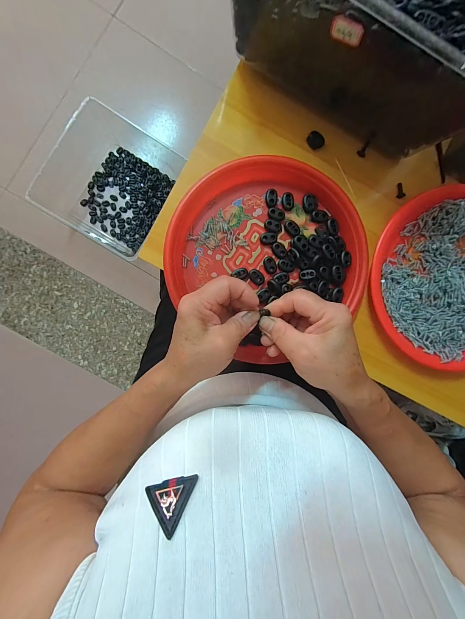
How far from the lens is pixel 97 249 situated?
0.825m

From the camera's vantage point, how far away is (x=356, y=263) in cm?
32.7

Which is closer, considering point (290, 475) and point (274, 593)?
point (274, 593)

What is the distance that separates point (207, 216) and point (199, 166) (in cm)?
6.1

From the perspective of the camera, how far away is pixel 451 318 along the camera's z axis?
342 mm

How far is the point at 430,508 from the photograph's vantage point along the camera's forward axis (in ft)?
0.800

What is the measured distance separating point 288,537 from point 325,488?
4.4 cm

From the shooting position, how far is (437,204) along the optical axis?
0.335 meters

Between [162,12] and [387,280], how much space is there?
1.107m

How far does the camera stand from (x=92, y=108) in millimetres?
682

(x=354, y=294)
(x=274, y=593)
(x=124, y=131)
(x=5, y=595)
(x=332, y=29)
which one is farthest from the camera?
(x=124, y=131)

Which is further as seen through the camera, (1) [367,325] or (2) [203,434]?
(1) [367,325]

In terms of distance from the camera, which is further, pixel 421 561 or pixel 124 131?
pixel 124 131

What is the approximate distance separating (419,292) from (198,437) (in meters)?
0.322

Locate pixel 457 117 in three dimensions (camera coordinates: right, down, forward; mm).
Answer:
(259, -220, 300)

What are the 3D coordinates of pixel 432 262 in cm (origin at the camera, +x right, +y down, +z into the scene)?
(26.2, -6.2, 34.4)

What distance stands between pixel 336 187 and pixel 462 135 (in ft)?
0.597

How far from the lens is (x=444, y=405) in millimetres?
365

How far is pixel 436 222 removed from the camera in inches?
13.39

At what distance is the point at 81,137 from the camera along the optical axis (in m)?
0.709

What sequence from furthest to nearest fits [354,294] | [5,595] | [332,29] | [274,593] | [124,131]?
1. [124,131]
2. [354,294]
3. [332,29]
4. [5,595]
5. [274,593]

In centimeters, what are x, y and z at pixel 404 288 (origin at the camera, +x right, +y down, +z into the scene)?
(22.1, -2.8, 34.1)

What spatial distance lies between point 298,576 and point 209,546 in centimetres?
5.3
